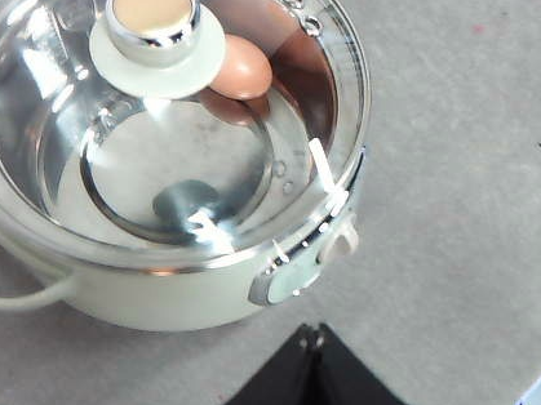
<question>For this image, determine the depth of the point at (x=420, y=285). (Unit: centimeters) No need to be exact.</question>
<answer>Approximately 45cm.</answer>
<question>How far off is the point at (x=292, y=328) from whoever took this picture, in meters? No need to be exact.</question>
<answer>The depth is 0.43m.</answer>
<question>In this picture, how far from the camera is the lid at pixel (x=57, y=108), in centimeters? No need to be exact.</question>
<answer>Maybe 41cm.</answer>
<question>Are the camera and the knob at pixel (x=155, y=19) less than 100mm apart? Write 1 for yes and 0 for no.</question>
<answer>0</answer>
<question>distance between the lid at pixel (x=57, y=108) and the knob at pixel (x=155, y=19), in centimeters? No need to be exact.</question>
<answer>About 14cm apart.</answer>
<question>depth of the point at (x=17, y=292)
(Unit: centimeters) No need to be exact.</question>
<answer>About 43cm from the camera.</answer>
